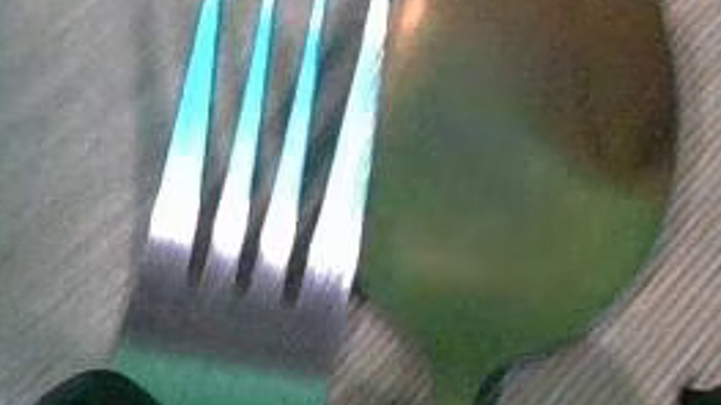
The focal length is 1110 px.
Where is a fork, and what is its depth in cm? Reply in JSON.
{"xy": [234, 329], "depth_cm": 12.4}
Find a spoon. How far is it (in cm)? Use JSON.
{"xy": [527, 119], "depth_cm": 13.3}
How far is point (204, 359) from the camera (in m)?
0.122
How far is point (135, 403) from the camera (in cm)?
9.8
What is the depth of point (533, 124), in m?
0.133
